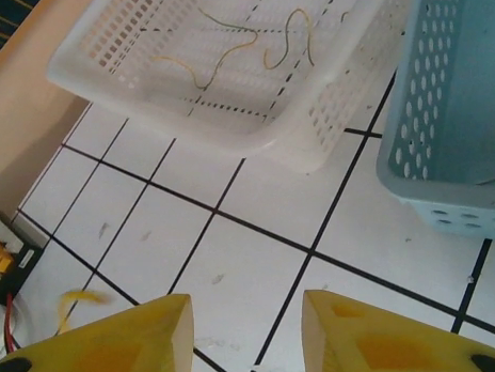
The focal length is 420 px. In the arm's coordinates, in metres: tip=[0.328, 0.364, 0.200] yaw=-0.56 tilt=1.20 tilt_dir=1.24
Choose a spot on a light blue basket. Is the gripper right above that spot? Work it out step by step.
Light blue basket: at (479, 144)
Where the gripper would land: below the image
Gap right in the image ≈ 0.075 m
Gap up in the image ≈ 0.142 m
Image right, in the arm's axes = (cos(yaw), sin(yaw)) = (cos(-0.56), sin(-0.56)) = (0.847, -0.531)
Image up, in the arm's axes = (-sin(yaw), cos(yaw)) = (0.531, 0.847)
Move = gap right × image right + gap up × image up = 0.075 × (0.847, -0.531) + 0.142 × (0.531, 0.847) = (0.139, 0.080) m
Target = tip + move = (0.328, 0.364) + (0.139, 0.080) = (0.467, 0.444) m
Distance to move = √(0.139² + 0.080²) = 0.160 m
Lined up (within 0.02 m)? 0.160 ≥ 0.02, so no
